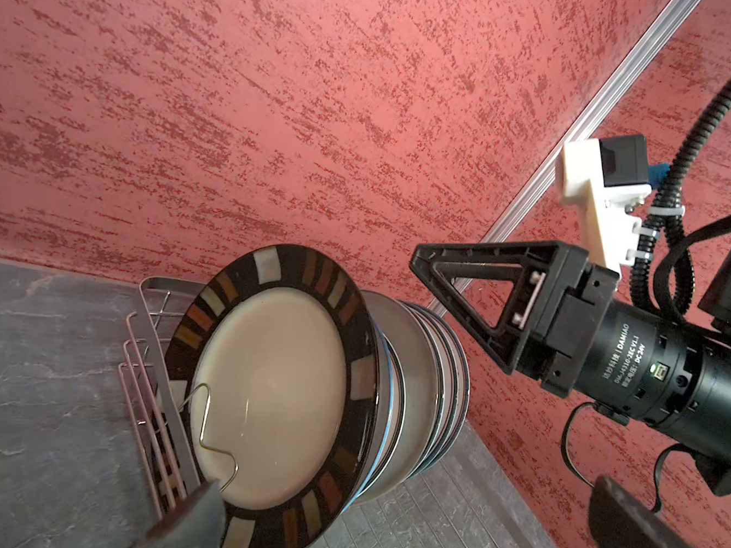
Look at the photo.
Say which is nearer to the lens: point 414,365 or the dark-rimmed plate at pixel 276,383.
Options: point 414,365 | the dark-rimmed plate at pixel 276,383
the dark-rimmed plate at pixel 276,383
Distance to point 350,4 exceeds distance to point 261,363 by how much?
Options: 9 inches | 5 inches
5 inches
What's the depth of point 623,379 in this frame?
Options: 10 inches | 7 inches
7 inches
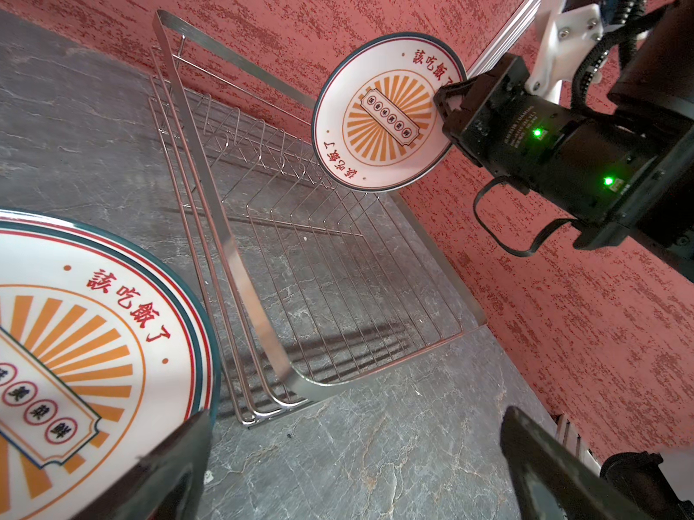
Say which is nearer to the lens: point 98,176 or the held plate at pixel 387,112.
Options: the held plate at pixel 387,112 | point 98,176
point 98,176
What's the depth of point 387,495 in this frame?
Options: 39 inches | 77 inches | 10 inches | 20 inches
10 inches
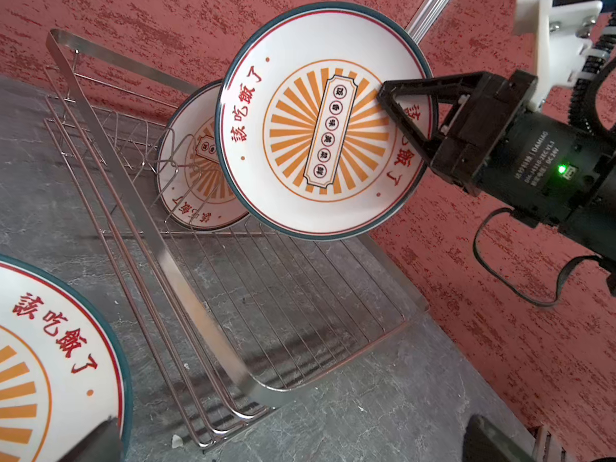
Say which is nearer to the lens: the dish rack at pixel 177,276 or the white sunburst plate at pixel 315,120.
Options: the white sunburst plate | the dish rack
the dish rack
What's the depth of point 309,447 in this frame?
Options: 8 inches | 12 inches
12 inches
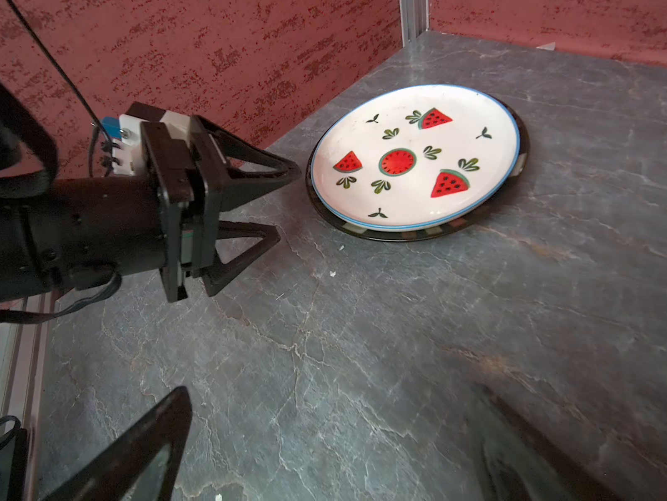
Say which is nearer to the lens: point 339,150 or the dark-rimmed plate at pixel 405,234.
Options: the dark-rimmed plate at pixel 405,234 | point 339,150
the dark-rimmed plate at pixel 405,234
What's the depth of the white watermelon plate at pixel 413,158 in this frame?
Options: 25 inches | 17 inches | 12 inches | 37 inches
12 inches
